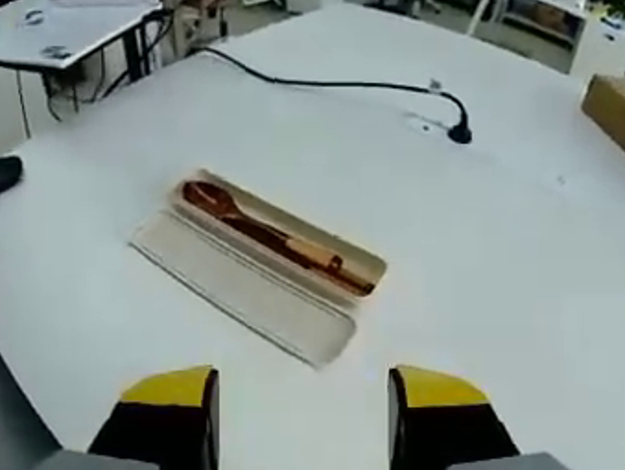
### is the surface at <386, 428> behind the surface at <303, 56> depth-wise
Reply YES or NO.
NO

### camera to the surface at <249, 329> longer than camera to the surface at <224, 32>? Reply YES or NO.
NO

### Compute the norm of the vector from the surface at <179, 387> to the surface at <277, 439>.
approx. 196 mm

### I need to know: is the surface at <179, 387> nearer the camera than the surface at <277, 439> is? Reply YES or NO.
YES

### What's the 3D distance the surface at <224, 32> to the surface at <249, 329>?
approx. 2557 mm

### camera to the surface at <279, 264> distance pls
approx. 359 mm

### Next, the distance between the surface at <386, 428> and the surface at <303, 56>.
approx. 687 mm

